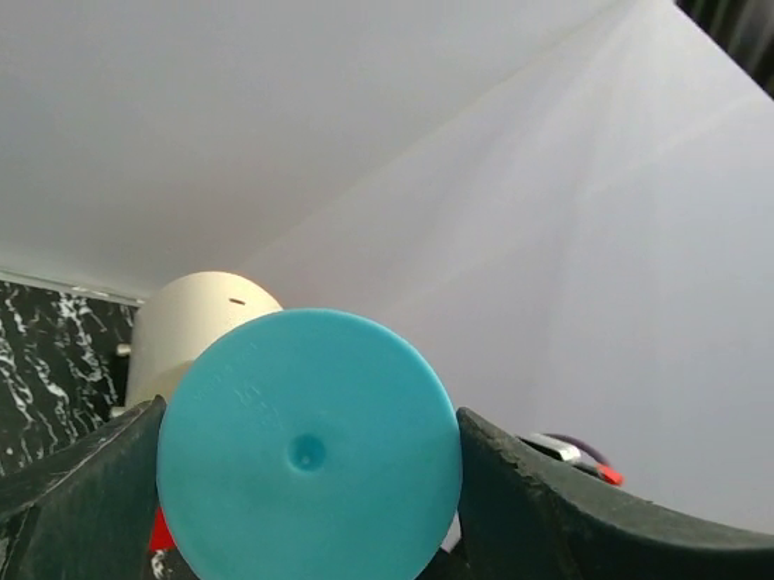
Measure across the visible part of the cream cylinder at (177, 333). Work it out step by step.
True size ≈ 21.3 cm
Edge pixels: (128, 374), (245, 279)
Size in pixels = sqrt((245 - 128)^2 + (374 - 279)^2) = 151 px
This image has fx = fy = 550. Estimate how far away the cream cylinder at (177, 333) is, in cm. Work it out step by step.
Distance from the camera = focal length * true size / size in pixels = 550 * 21.3 / 151 = 77.6 cm
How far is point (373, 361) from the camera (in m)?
0.138
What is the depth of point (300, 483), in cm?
13.6
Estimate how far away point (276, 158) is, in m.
0.850
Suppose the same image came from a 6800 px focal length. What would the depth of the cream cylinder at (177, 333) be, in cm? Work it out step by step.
Distance from the camera = focal length * true size / size in pixels = 6800 * 21.3 / 151 = 959.2 cm
